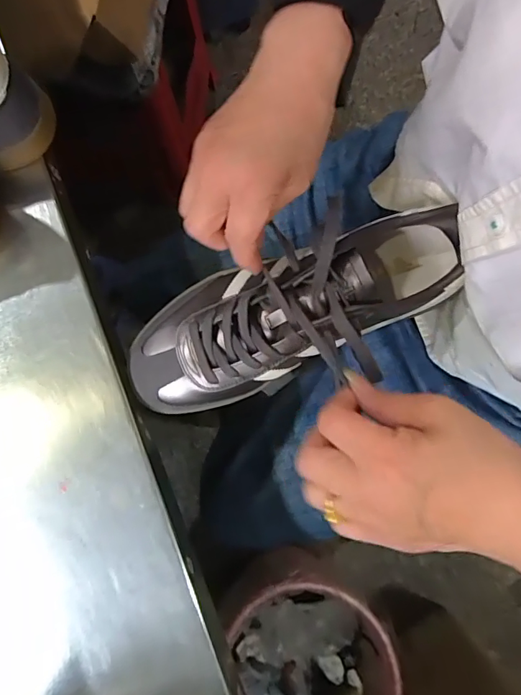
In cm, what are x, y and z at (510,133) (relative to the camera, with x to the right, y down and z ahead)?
(10.9, -9.4, 19.3)

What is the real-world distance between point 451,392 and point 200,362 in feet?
0.71

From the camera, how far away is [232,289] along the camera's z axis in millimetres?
343

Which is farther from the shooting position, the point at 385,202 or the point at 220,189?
the point at 385,202

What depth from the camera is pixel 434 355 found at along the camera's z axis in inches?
15.73

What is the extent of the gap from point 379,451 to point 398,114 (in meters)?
0.35

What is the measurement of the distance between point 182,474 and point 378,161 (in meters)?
0.80

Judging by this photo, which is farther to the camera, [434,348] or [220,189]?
[434,348]

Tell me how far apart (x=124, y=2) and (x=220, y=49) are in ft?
2.39

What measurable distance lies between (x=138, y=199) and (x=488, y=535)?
0.98m

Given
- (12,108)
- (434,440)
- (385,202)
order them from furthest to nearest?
(385,202), (12,108), (434,440)

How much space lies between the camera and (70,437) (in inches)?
13.36

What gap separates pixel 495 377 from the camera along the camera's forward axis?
1.208ft

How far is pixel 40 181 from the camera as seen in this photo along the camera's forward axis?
14.19 inches

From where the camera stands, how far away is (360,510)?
0.26 m

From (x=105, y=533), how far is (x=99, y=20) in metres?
0.55

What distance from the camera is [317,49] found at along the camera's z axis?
230 millimetres

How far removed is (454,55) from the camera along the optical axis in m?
0.26

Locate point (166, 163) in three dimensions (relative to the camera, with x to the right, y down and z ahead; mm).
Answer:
(-229, -447, 1034)

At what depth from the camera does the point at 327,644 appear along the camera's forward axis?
0.78 meters

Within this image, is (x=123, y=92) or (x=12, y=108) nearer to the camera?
(x=12, y=108)

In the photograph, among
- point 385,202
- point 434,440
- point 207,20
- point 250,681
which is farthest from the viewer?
point 207,20

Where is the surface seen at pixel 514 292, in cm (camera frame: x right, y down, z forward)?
(12.9, -3.0, 24.0)
